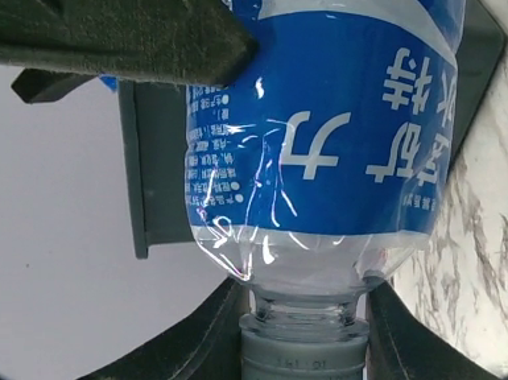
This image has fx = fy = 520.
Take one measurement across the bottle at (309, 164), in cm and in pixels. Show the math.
Real size ≈ 5.9 cm
Edge pixels: (186, 160), (446, 170)
Apparent size = √((446 − 186)² + (170 − 160)²) = 260 px
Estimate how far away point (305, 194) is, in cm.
10.1
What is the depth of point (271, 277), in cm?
11.1
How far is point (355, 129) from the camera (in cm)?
10.1
